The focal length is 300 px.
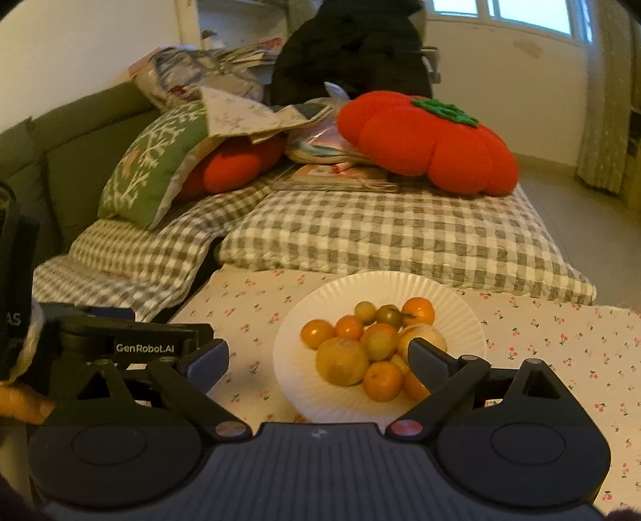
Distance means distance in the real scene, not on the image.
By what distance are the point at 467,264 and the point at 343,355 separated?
223 millimetres

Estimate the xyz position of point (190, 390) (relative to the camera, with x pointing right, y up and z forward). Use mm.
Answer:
(-34, -32, 70)

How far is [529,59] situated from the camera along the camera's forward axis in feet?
4.08

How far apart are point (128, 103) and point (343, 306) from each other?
0.96 meters

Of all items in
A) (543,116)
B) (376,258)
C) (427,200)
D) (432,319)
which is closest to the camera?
(432,319)

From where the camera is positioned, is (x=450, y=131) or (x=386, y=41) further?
(x=386, y=41)

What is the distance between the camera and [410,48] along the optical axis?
0.85 m

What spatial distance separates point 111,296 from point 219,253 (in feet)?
0.65

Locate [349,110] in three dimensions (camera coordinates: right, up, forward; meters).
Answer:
(0.058, 0.302, 0.495)

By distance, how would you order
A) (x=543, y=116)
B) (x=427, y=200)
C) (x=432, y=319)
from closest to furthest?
1. (x=432, y=319)
2. (x=427, y=200)
3. (x=543, y=116)

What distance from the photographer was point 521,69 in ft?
4.35

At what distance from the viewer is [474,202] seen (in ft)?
1.43

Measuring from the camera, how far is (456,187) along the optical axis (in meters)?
0.43

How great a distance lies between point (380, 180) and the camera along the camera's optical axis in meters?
0.52

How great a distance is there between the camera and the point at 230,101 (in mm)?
549

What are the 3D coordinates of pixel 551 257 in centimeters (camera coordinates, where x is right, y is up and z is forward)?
(33.5, 2.2, 33.0)

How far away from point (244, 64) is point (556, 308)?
1410 mm

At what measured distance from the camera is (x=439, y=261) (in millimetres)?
377

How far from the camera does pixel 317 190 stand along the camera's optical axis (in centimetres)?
52.8

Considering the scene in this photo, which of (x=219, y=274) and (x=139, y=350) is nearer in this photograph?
(x=139, y=350)

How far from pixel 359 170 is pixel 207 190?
32.7 centimetres

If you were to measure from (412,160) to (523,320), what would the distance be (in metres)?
0.28

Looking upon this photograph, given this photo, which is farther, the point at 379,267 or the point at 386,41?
the point at 386,41
